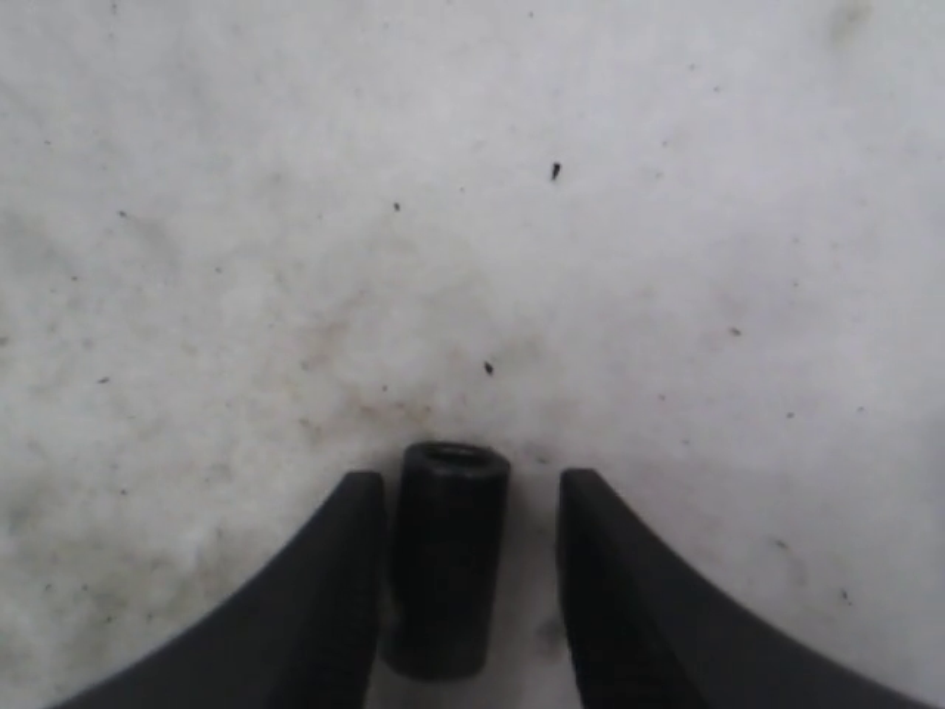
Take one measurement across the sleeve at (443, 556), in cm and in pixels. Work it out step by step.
True size ≈ 3.7 cm
Edges: (427, 679), (459, 444)
Size in pixels = √((459 - 427)² + (679 - 444)²) = 237 px
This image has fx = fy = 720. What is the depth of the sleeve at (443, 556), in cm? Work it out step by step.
Depth = focal length × true size / size in pixels = 720 × 3.7 / 237 = 11.2 cm
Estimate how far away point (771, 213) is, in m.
0.126
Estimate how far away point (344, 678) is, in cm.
8.6
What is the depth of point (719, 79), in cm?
12.4
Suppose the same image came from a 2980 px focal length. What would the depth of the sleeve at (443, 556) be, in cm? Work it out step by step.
Depth = focal length × true size / size in pixels = 2980 × 3.7 / 237 = 46.5 cm
